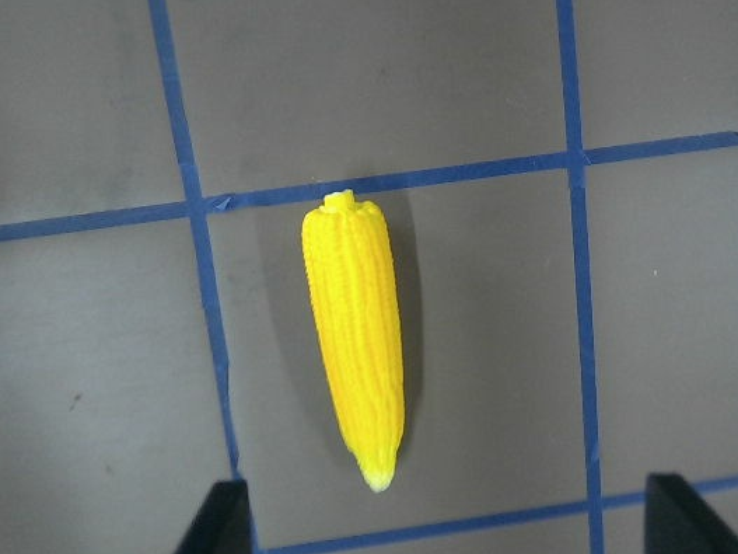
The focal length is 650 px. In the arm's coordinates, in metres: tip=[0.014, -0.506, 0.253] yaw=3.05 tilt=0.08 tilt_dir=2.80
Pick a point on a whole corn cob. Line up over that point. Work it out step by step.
Whole corn cob: pixel (346, 248)
Spot straight below the gripper: (389, 312)
Gap right in the picture ~ -0.023 m
Gap up in the picture ~ 0.039 m
Picture right, in the arm's axes = (cos(yaw), sin(yaw)) = (cos(3.05), sin(3.05)) = (-0.996, 0.091)
Picture up, in the arm's axes = (-sin(yaw), cos(yaw)) = (-0.091, -0.996)
Move = gap right * picture right + gap up * picture up = -0.023 * (-0.996, 0.091) + 0.039 * (-0.091, -0.996) = (0.019, -0.041) m
Goal = tip + move = (0.014, -0.506) + (0.019, -0.041) = (0.033, -0.547) m
Distance to move = sqrt(0.019**2 + (-0.041)**2) = 0.045 m
Lined up to begin with (within 0.02 m)? 0.045 >= 0.02, so no
